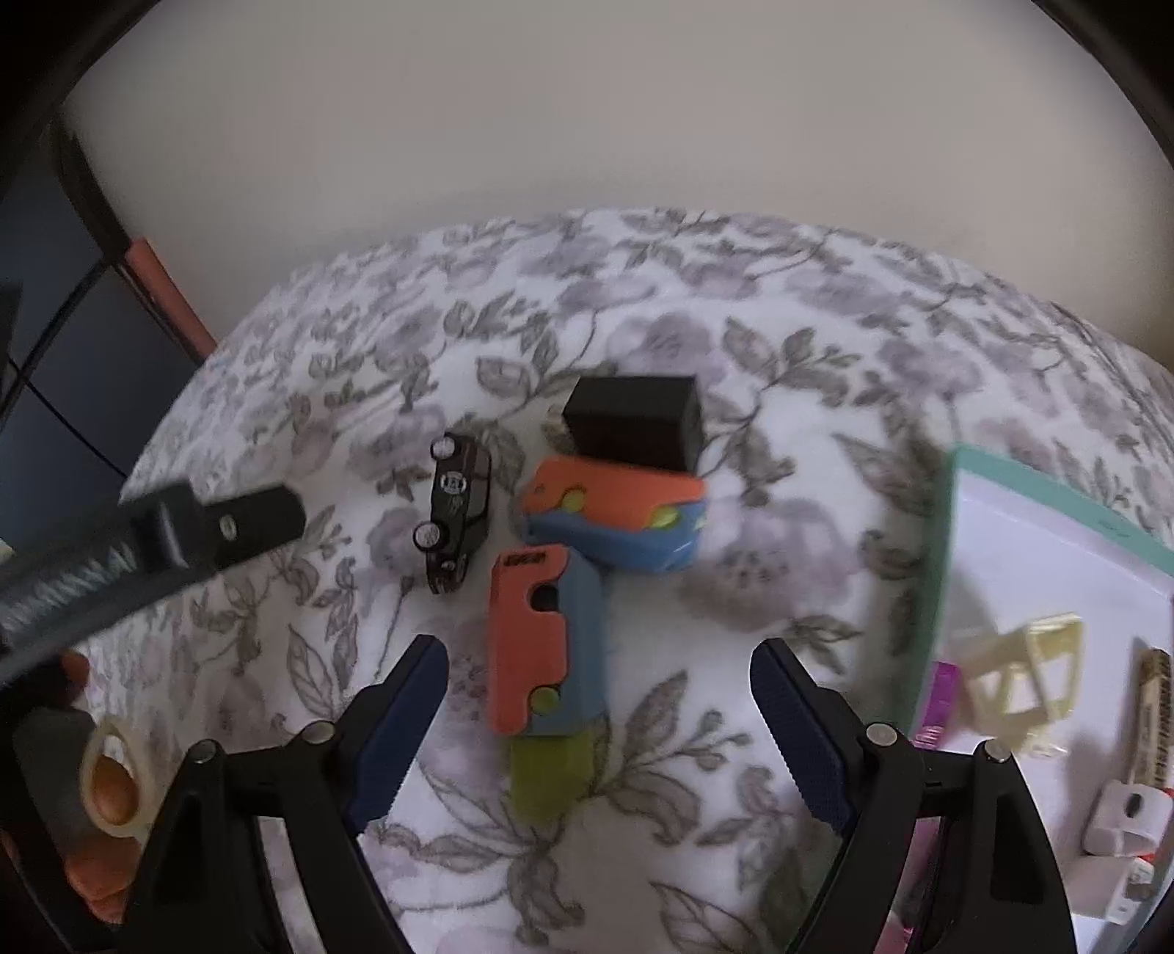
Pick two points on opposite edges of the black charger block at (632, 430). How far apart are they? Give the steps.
True size ≈ 3.7 cm
Opposite edges: (632, 376), (632, 466)
Size in the image = 466 - 376 = 90 px
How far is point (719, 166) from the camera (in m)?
0.286
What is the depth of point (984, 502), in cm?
14.8
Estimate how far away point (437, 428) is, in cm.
24.5
